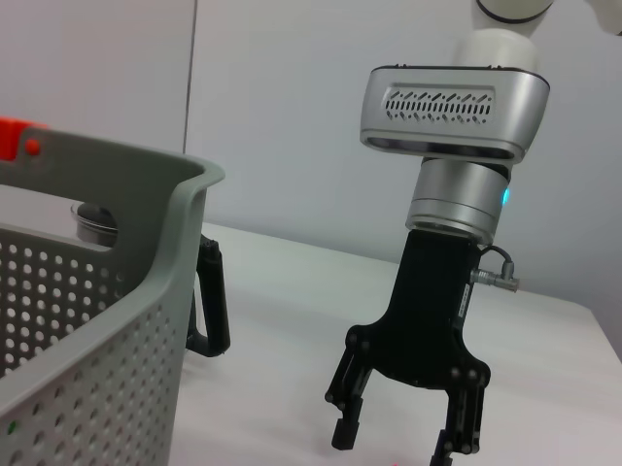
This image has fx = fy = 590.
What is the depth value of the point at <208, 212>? I'd estimate 890 millimeters.
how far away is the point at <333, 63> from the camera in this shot About 800 millimeters from the camera.
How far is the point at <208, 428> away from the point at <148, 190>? That's roughly 180 millimeters.
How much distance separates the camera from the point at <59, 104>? About 668 millimeters from the camera.
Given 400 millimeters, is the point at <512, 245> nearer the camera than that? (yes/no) No
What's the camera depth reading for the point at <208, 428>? It's 407 millimeters away.
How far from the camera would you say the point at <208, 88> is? The point at <208, 88> sits about 840 millimeters away.
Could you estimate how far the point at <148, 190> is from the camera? Maybe 320 millimeters.
